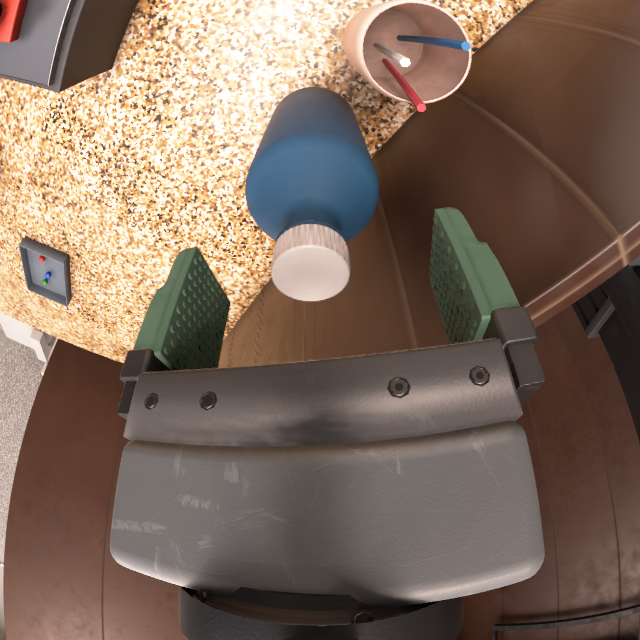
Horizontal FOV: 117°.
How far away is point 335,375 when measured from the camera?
0.219ft

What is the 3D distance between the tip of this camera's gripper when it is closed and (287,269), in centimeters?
1.6

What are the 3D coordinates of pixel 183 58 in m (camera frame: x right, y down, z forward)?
(-0.129, -0.246, 0.202)

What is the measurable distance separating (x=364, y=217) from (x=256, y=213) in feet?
0.21

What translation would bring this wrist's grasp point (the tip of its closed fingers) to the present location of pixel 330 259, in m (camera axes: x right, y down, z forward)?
(0.005, 0.000, 0.003)

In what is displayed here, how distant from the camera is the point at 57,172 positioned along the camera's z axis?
27.3 centimetres

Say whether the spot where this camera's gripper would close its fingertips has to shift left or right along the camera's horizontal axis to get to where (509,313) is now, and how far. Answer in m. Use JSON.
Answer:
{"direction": "right", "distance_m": 0.051}

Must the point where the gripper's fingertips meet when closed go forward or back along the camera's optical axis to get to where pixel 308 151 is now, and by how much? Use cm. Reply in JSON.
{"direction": "forward", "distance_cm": 1.9}

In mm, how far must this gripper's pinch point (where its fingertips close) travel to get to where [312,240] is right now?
8

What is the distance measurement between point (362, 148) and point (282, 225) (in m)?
0.07

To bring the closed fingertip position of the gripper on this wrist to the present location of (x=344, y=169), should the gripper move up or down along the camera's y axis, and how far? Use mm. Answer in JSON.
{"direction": "up", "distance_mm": 54}

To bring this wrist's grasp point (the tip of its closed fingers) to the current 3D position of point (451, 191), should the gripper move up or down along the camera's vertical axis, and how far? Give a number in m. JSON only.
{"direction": "up", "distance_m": 0.059}

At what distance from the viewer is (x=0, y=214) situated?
11.69 inches

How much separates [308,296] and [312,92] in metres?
0.19

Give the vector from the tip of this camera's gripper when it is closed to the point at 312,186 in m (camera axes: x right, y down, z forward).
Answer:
(-0.003, -0.042, 0.020)

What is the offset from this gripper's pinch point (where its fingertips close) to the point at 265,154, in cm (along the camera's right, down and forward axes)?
(-3.0, -6.6, 2.6)

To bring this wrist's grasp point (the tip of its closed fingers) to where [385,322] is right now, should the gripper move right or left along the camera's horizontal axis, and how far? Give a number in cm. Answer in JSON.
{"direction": "right", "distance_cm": 4.3}

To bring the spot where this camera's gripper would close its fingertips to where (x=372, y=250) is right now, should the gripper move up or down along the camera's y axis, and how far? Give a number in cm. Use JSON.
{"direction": "up", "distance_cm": 3.0}

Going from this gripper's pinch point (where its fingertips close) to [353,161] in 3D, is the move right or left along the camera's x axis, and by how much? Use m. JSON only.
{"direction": "right", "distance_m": 0.019}

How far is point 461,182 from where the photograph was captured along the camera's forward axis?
0.18 metres
